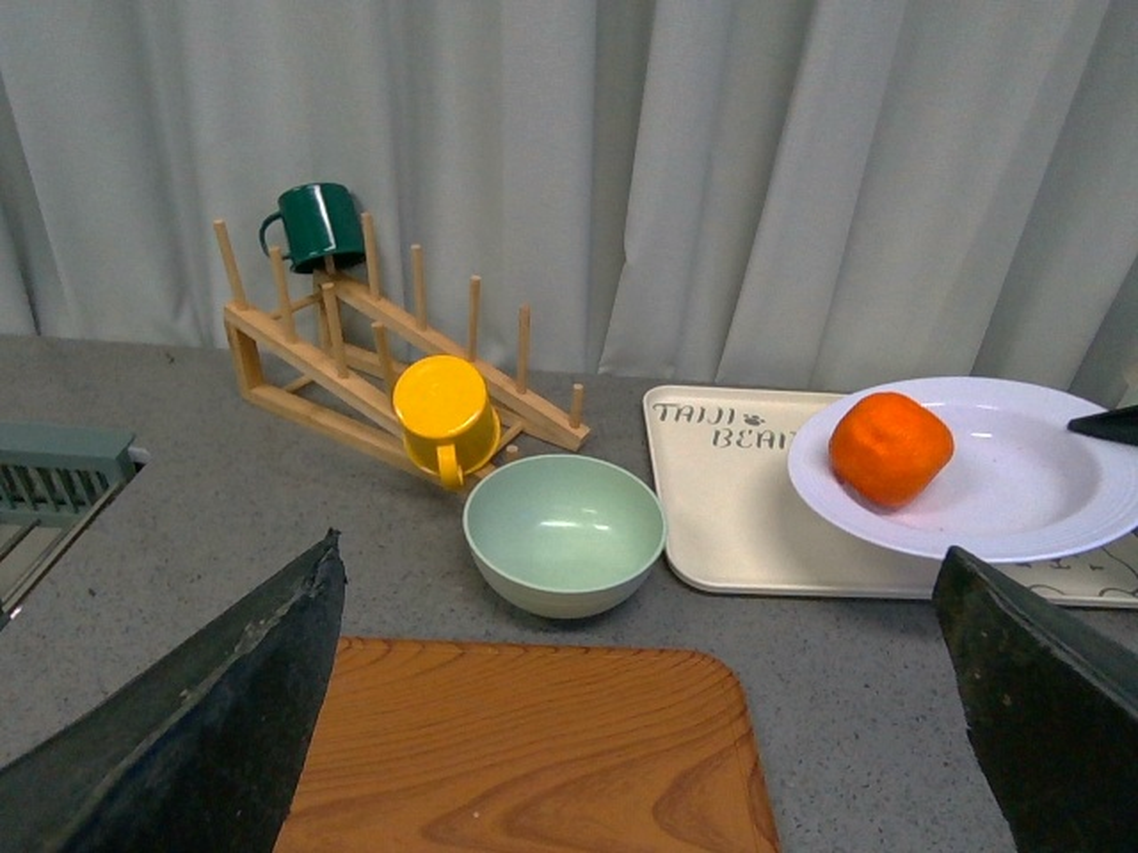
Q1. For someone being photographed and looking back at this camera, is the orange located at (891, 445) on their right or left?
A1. Left

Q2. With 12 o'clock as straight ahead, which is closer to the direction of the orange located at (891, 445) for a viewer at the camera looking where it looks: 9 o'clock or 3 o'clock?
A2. 3 o'clock

